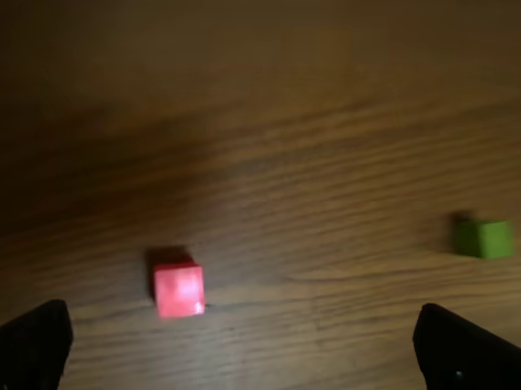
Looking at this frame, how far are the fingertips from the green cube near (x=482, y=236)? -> 246 mm
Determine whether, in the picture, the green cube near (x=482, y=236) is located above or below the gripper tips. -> above
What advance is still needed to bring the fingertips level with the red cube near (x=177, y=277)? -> 85 mm
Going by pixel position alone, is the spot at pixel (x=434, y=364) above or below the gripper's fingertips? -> below
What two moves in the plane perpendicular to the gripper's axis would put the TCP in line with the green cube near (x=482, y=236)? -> 171 mm to the right, then 73 mm down
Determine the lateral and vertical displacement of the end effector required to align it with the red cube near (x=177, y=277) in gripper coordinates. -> 39 mm to the left, then 57 mm down
